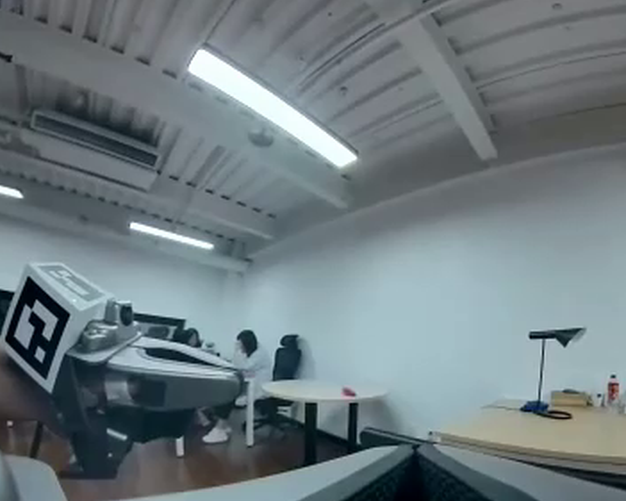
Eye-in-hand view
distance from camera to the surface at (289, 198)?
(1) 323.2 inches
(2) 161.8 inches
(2)
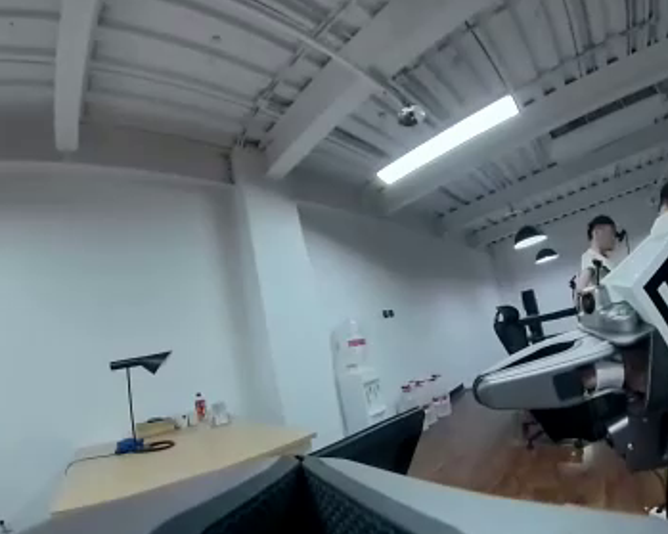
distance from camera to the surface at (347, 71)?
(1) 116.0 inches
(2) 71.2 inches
(2)
